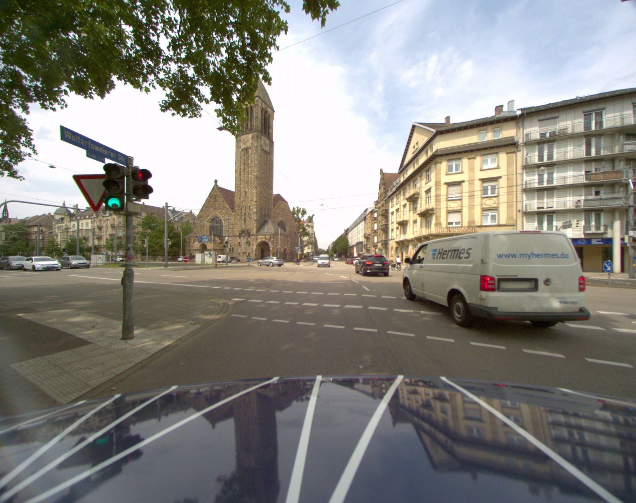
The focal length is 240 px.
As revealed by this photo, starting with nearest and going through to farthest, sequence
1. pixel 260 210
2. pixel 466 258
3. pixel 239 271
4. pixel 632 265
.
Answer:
pixel 466 258 < pixel 239 271 < pixel 632 265 < pixel 260 210

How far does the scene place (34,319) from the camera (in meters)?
5.95

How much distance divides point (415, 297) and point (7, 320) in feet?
34.8

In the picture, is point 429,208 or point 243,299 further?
point 429,208

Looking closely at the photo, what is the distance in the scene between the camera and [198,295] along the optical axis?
10468 millimetres

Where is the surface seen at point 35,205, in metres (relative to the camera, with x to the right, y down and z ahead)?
(-21.93, -3.57, 18.84)

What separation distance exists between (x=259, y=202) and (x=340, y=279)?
155 feet

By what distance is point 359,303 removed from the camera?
8.69 m

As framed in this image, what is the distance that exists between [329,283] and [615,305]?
11.6 m

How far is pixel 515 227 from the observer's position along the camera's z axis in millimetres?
28882

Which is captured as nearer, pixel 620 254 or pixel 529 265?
pixel 529 265

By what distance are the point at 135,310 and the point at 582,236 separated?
131 feet

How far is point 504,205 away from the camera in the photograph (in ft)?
96.5

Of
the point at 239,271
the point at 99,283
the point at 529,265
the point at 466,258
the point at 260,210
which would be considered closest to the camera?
the point at 529,265

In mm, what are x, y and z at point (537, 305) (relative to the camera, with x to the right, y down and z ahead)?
(3520, 857, 3829)

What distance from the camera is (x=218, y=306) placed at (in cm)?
779

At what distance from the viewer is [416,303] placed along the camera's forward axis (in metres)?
7.25

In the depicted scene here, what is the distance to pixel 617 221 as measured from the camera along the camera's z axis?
1009 inches

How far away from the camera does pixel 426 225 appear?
3619cm

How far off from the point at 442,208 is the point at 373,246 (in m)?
36.4

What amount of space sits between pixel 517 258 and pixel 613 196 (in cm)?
3643

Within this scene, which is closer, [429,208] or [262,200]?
[429,208]

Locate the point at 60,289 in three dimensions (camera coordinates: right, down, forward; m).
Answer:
(-12.18, 1.78, 11.41)
